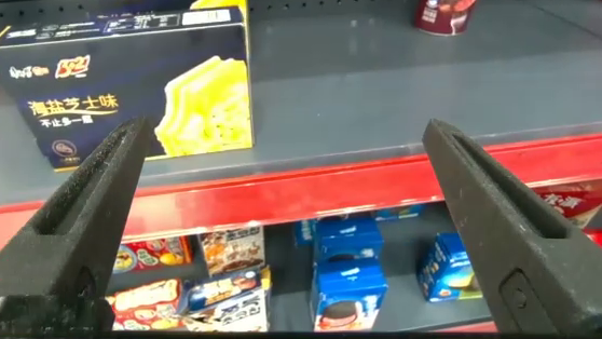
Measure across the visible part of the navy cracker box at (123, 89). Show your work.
True size: about 15.6 cm
Endpoints: (14, 100), (248, 78)
Size in pixels = sqrt((248 - 14)^2 + (100 - 78)^2) = 235 px
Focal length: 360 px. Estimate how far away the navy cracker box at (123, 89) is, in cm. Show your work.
Depth = focal length * true size / size in pixels = 360 * 15.6 / 235 = 23.9 cm
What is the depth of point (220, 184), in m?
0.266
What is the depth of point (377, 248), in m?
0.535
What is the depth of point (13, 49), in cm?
21.4
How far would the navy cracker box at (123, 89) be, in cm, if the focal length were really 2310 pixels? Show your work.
Depth = focal length * true size / size in pixels = 2310 * 15.6 / 235 = 153.3 cm
